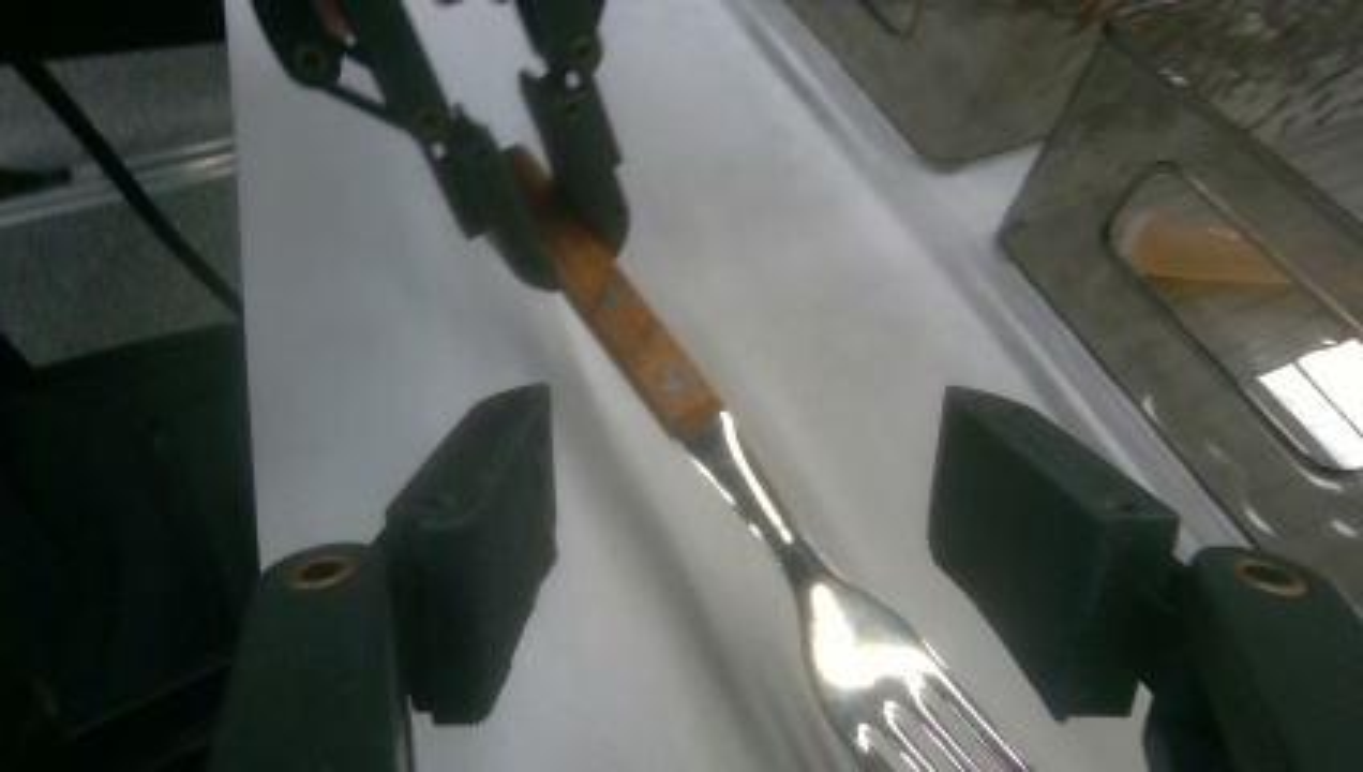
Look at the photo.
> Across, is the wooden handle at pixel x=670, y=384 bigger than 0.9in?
no
